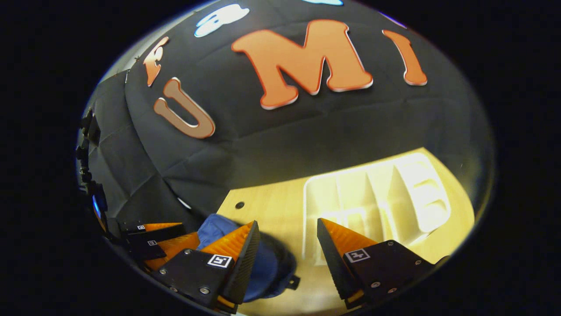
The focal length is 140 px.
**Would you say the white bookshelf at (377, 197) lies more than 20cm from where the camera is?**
yes

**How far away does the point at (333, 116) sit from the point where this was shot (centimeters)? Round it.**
Somewhere near 40cm.

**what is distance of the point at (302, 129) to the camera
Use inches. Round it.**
Roughly 17in.

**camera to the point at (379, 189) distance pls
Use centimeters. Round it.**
About 31cm.

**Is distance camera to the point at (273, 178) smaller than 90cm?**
yes

